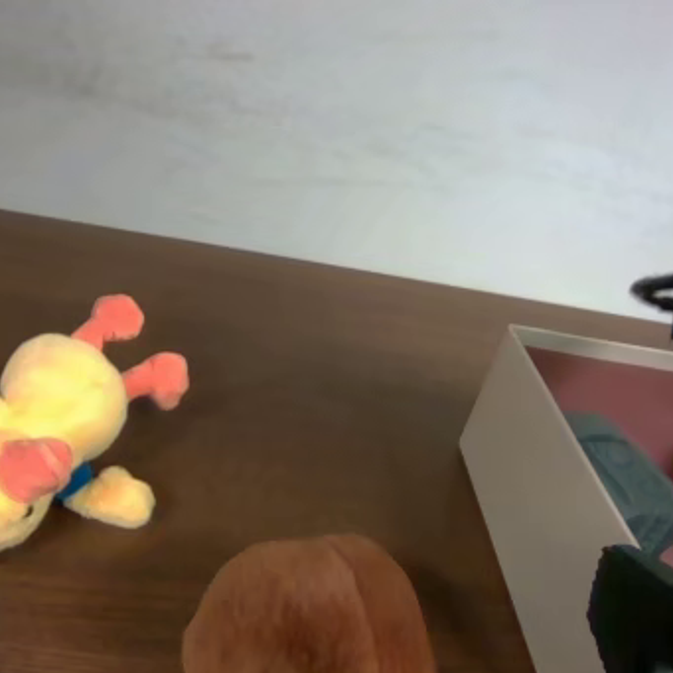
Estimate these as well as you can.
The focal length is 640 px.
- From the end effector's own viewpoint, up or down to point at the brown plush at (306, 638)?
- Down.
